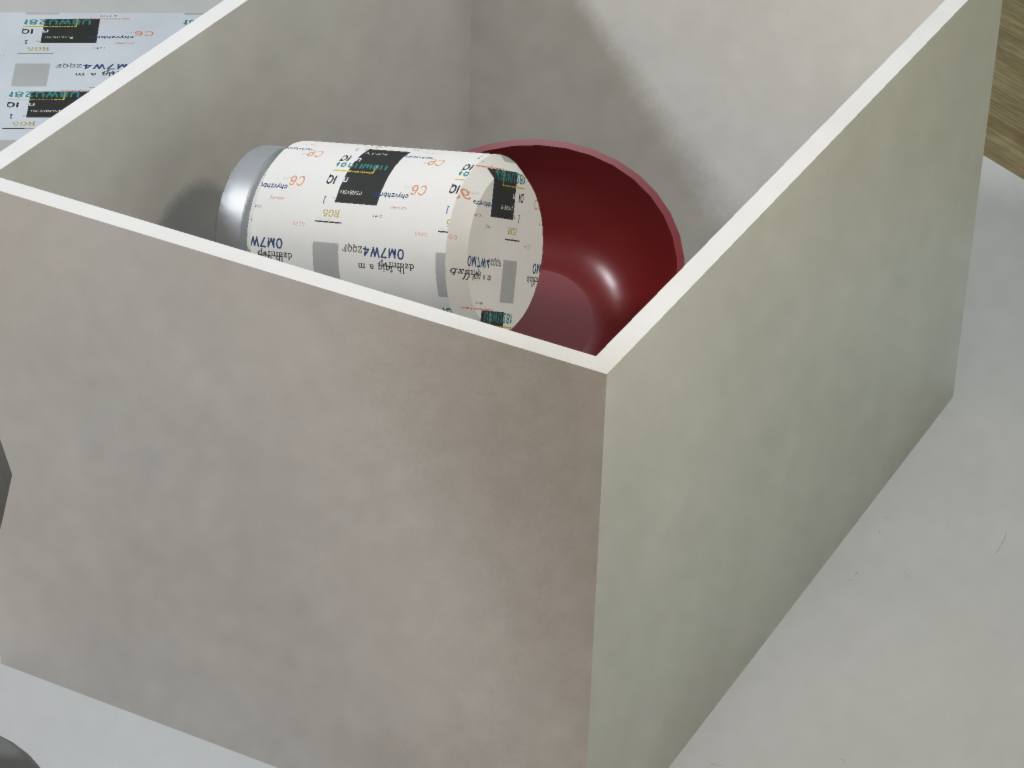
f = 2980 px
range to the jar at column 393, row 222: 111.7 centimeters
range to the surface at column 836, row 717: 117.7 centimeters
range to the surface at column 574, row 557: 101.9 centimeters
range to the surface at column 459, row 755: 109.2 centimeters
range to the surface at column 655, row 621: 108.7 centimeters
range to the surface at column 645, row 459: 103.0 centimeters
d(the jar at column 393, row 222, the surface at column 836, row 717): 26.5 centimeters
sensor-to-surface at column 287, row 300 distance: 102.6 centimeters
